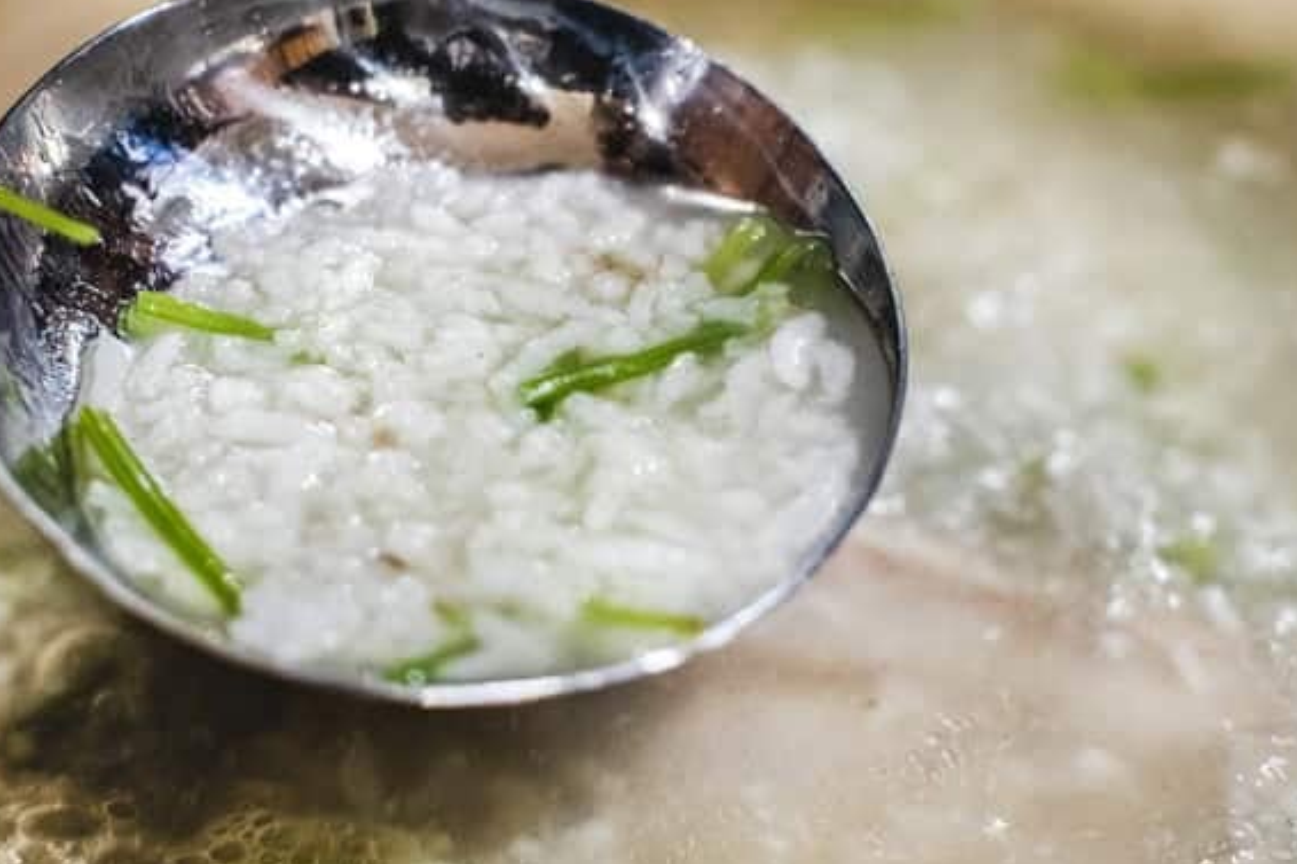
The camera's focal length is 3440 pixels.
Measured point to point, the chopped green scallion at (622, 365) and the surface at (686, 599) are 2.9 cm apart.
From the surface at (532, 762) to the surface at (1011, 131) it is 12.8 cm.
The depth at the chopped green scallion at (622, 365) is 34.0 cm.
In camera coordinates, the surface at (686, 599) has a depth of 32.3 cm.
Measured from the camera, the surface at (1071, 299) is 40.6 cm away.
The distance from the camera to the surface at (1011, 131) comes out to 43.7 cm.
Seen from the camera, the surface at (532, 762) lies at a depth of 34.7 cm.
